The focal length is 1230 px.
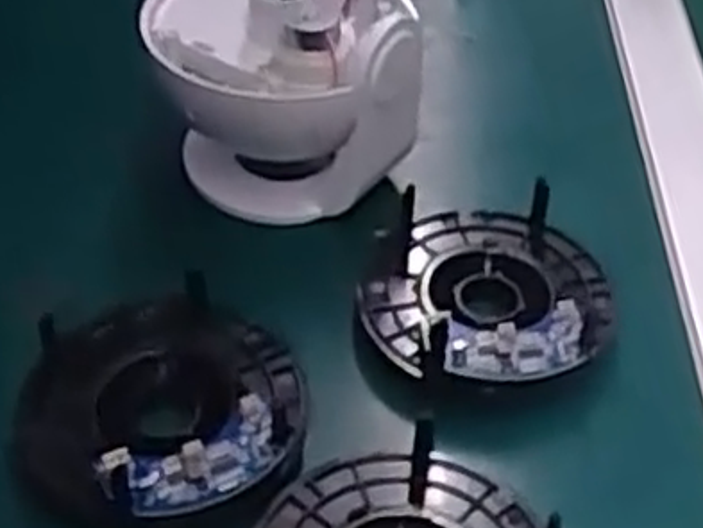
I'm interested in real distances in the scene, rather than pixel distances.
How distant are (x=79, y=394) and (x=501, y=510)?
0.518 ft

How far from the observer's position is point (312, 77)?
1.615 feet

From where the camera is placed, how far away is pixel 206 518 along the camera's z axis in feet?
1.365

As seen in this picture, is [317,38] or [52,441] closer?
[52,441]

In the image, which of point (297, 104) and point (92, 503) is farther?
point (297, 104)

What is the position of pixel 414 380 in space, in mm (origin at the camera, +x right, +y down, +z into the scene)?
(24, 44, 472)

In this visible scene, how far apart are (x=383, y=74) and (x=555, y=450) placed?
0.168m

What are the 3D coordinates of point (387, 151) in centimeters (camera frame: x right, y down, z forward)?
(1.6, -5.0, 54.6)

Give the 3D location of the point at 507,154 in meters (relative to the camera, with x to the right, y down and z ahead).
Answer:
(0.078, -0.054, 0.613)

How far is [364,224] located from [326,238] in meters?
0.018

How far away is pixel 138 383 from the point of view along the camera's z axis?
46.0cm

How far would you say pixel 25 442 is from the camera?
0.441 metres

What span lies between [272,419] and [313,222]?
135 mm

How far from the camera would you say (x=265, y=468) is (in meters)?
0.424

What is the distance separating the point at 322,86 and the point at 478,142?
13.9cm

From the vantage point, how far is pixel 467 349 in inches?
18.13

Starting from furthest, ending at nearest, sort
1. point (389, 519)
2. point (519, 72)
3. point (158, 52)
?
point (519, 72) → point (158, 52) → point (389, 519)

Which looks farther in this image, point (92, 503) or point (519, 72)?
point (519, 72)

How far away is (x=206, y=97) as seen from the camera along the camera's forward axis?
1.635ft

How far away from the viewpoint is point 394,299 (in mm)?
497

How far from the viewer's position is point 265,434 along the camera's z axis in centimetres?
43.2

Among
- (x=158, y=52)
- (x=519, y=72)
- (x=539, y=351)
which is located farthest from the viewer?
(x=519, y=72)

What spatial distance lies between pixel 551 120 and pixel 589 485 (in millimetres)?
200
